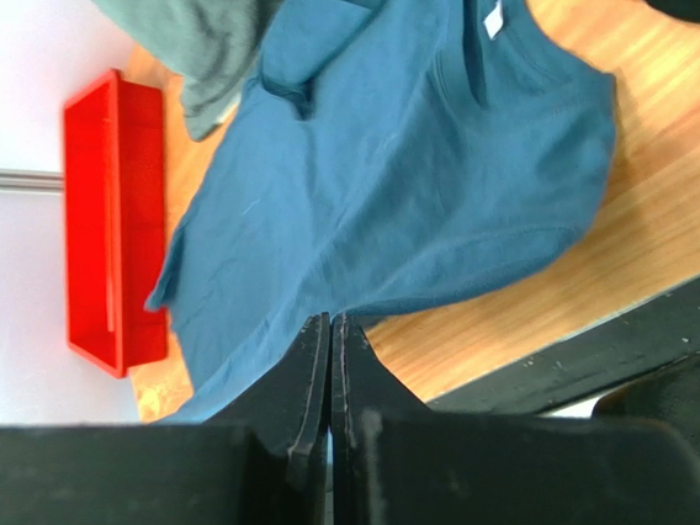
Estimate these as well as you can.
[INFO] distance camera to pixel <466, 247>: 0.358 m
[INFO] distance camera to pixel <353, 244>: 0.435 m
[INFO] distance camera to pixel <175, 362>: 0.763 m
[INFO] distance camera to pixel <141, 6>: 0.522 m
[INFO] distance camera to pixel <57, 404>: 0.935 m
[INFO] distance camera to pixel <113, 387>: 0.987 m
